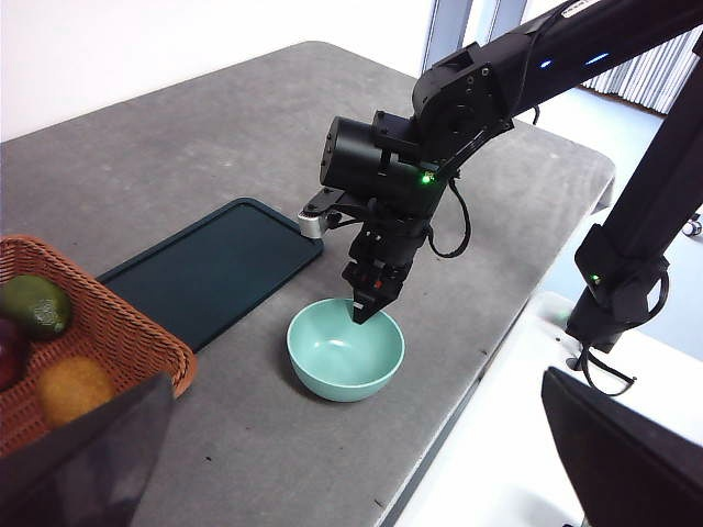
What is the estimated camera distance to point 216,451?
1.521 ft

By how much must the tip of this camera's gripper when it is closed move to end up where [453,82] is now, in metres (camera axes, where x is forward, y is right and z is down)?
(0.249, 0.068, -0.165)

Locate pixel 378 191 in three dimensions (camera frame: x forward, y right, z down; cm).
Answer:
(43.2, 1.6, -6.3)

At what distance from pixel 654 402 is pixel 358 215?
397 millimetres

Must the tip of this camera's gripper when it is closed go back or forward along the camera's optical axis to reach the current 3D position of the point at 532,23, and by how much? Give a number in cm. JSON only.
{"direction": "forward", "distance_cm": 26.0}

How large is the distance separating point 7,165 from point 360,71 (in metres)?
0.733

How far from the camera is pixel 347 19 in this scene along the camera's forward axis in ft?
4.586

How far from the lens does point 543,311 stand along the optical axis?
0.644 meters

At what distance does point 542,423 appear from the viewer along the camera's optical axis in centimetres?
52.7

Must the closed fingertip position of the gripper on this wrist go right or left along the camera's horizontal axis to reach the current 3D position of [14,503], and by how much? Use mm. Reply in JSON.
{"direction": "left", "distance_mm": 52}

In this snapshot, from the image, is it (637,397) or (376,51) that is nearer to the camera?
(637,397)

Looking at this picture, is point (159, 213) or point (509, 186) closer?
point (159, 213)

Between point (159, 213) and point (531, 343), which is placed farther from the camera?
point (159, 213)

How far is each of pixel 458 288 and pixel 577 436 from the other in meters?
0.563

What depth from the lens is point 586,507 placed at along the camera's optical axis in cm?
10.4

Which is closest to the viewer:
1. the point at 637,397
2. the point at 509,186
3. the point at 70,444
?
the point at 70,444

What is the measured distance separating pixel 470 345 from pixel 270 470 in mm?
269

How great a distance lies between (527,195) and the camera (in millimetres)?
849

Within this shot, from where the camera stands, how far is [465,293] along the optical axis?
656 millimetres

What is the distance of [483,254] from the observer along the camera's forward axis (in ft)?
2.362

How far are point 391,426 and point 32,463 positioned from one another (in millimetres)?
449

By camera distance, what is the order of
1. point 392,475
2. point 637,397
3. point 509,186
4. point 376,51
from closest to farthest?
point 392,475
point 637,397
point 509,186
point 376,51

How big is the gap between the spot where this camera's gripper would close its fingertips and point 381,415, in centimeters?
40.8

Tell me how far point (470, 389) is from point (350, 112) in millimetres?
644

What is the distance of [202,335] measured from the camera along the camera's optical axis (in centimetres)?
55.6

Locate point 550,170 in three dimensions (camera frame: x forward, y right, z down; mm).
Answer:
(919, 351, -171)

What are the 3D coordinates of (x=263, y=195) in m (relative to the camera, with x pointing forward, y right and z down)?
(0.764, -0.148, -0.104)
